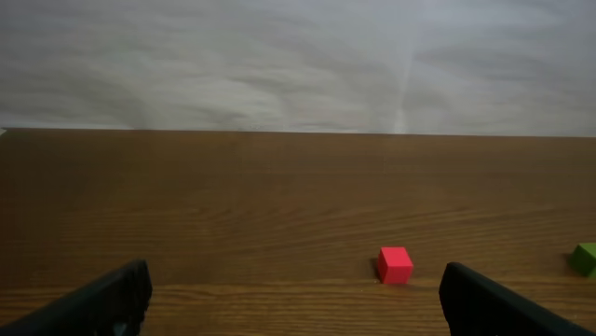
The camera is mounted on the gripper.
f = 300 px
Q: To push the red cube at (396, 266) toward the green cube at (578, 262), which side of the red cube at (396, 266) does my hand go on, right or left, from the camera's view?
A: Left.
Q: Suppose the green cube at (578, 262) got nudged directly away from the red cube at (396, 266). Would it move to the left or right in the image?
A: Right.
